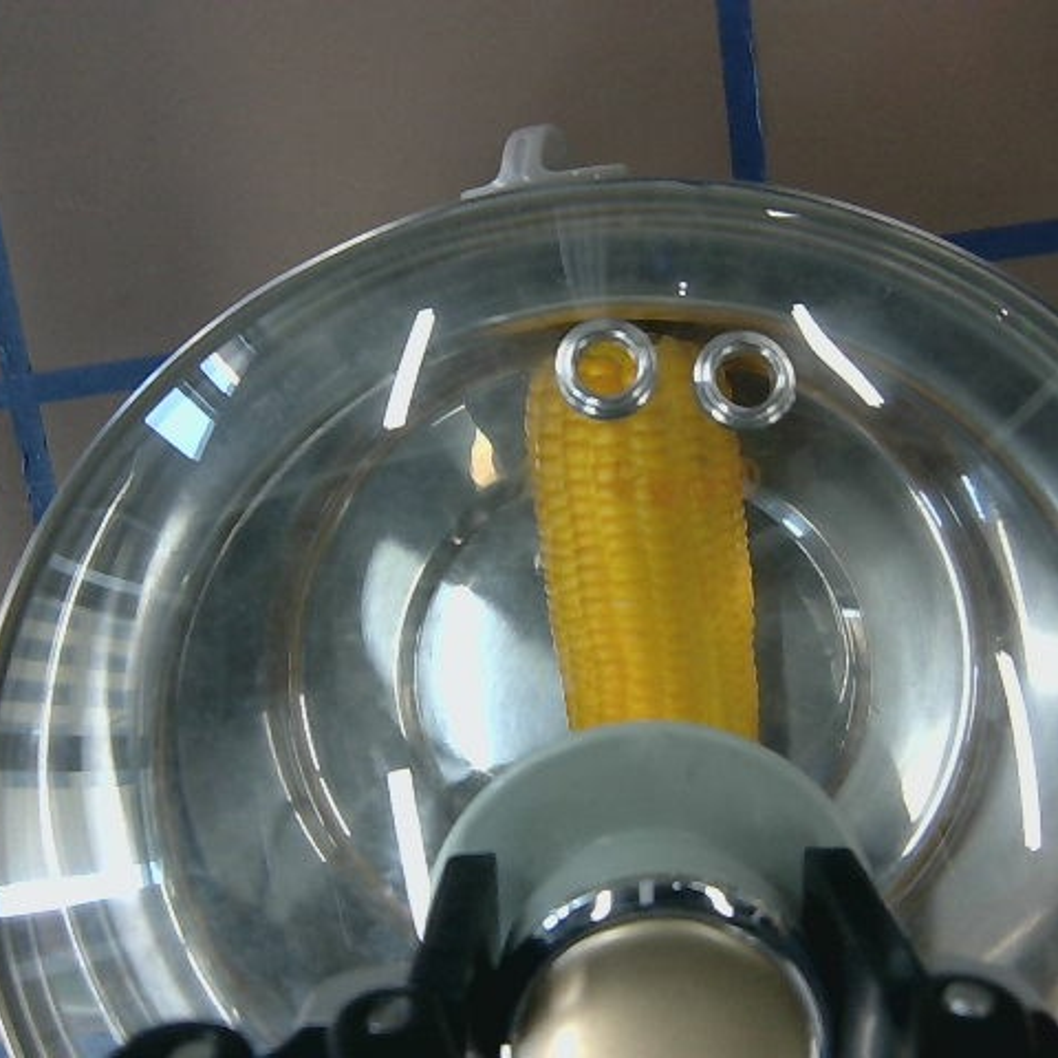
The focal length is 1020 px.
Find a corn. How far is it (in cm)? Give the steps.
Position in the image: (638, 497)
Edges: (541, 554), (745, 535)
Apparent size = √((745 − 541)² + (554 − 535)²) = 205 px
Actual size ≈ 4.8 cm
Distance from the camera = focal length × actual size ÷ apparent size = 1020 × 4.8 ÷ 205 = 23.9 cm
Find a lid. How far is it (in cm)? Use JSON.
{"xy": [274, 651], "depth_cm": 25.0}
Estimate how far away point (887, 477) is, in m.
0.250
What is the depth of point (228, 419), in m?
0.192
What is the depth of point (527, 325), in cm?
20.5
